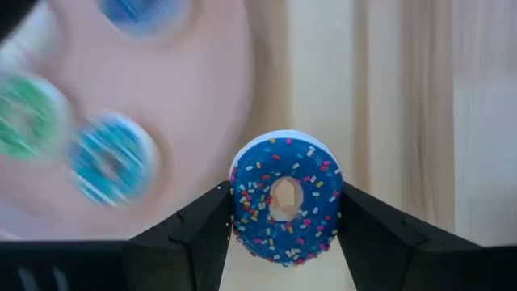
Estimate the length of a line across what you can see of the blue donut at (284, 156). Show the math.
Physical size ≈ 3.8 cm
Opposite edges: (234, 201), (340, 194)
Size in the image = √((340 - 234)² + (201 - 194)²) = 106 px
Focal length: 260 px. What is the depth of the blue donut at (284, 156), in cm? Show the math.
Depth = focal length × physical size / size in the image = 260 × 3.8 / 106 = 9.3 cm
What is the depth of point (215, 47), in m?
0.139
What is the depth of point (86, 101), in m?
0.153
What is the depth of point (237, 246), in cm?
15.1
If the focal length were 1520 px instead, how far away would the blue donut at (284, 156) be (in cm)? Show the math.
Depth = focal length × physical size / size in the image = 1520 × 3.8 / 106 = 54.5 cm
